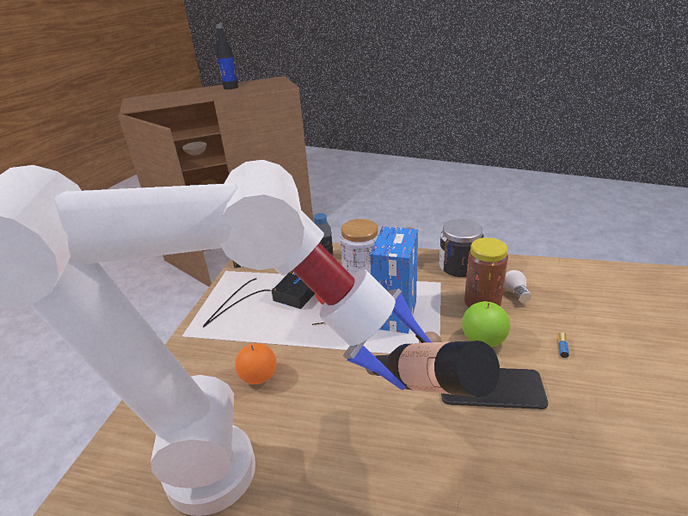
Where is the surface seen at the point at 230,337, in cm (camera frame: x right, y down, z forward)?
(-21.5, 15.1, 90.2)

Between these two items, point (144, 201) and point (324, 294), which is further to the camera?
point (324, 294)

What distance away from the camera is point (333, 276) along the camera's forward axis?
56.1 cm

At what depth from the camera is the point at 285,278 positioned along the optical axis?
3.300 ft

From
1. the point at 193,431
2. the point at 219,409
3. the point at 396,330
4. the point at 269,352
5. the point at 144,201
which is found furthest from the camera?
the point at 396,330

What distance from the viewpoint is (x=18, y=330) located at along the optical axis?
2173 mm

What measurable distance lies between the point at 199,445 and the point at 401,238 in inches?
18.47

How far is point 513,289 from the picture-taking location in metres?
0.932

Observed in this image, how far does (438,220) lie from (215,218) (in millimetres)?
2404

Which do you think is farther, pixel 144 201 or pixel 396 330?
pixel 396 330

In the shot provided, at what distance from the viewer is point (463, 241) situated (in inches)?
38.19

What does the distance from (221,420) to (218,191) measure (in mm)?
288

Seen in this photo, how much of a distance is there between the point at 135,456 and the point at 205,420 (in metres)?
0.207

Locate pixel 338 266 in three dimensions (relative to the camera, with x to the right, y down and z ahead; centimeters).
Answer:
(-0.7, 1.0, 57.0)

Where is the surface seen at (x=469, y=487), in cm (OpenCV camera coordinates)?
(16.6, 30.3, 62.7)

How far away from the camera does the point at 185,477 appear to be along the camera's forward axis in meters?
0.583

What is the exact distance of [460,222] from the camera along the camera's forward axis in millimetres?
1019

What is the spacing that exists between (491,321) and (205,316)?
1.821 feet

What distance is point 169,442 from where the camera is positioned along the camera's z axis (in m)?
0.549

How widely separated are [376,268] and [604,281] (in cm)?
50.7

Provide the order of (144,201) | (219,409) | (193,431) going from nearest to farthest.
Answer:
(144,201) → (193,431) → (219,409)

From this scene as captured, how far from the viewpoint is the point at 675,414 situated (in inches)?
27.60

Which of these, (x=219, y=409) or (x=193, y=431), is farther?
(x=219, y=409)
